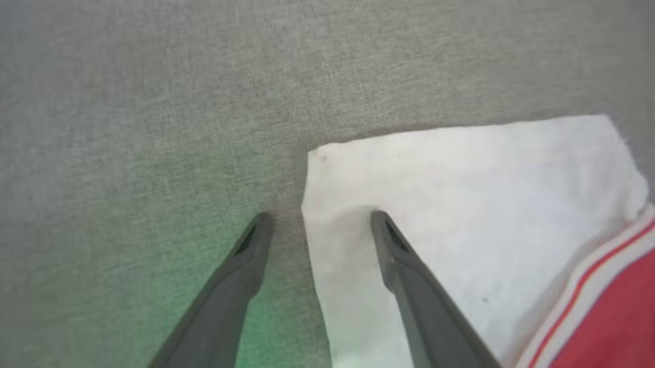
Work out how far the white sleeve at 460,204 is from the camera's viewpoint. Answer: Around 0.127 meters.
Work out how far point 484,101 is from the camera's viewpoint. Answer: Around 0.140 meters.
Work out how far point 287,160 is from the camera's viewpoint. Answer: Around 0.131 meters.
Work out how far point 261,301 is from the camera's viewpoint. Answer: Around 0.122 meters.
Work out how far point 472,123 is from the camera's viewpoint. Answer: Around 0.137 meters.
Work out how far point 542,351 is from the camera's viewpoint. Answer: Around 0.120 meters.
